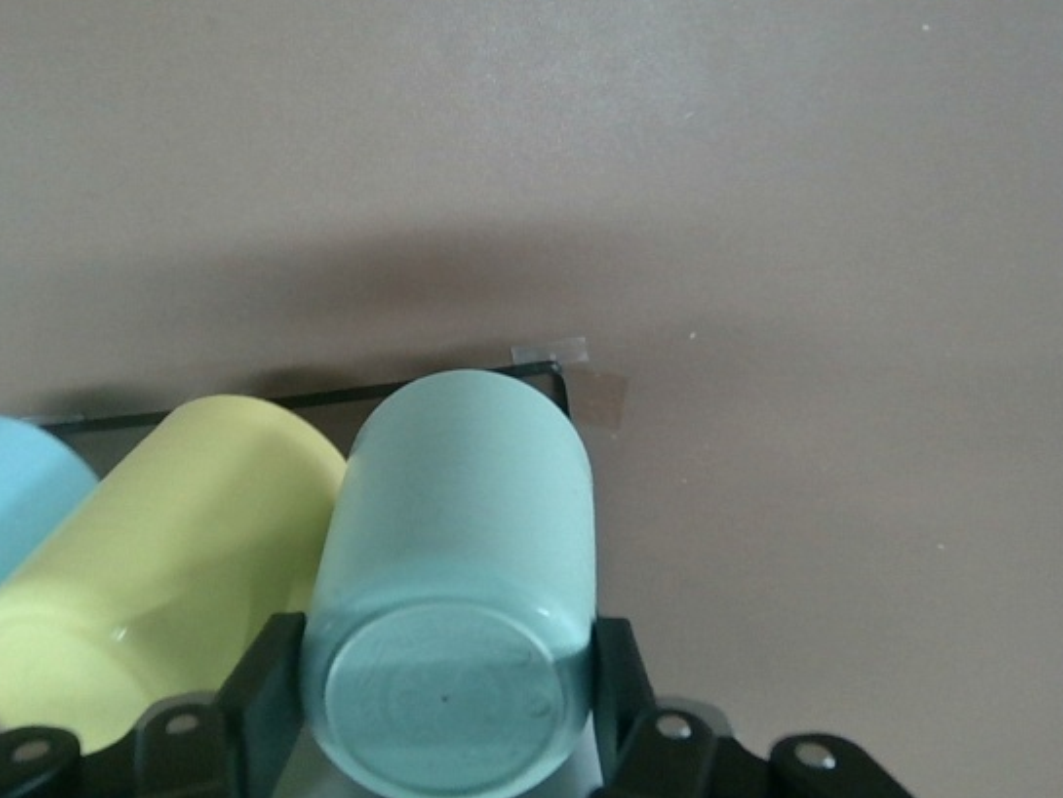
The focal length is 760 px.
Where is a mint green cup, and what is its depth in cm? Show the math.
Position in the image: (445, 670)
Edges: (316, 583), (593, 596)
Apparent span = √((593 - 316)² + (596 - 583)²) = 277 px
Real span ≈ 5.4 cm
Depth = focal length × real span / apparent span = 760 × 5.4 / 277 = 14.8 cm
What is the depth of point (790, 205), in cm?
28.9
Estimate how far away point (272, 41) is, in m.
0.270
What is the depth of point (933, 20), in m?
0.270
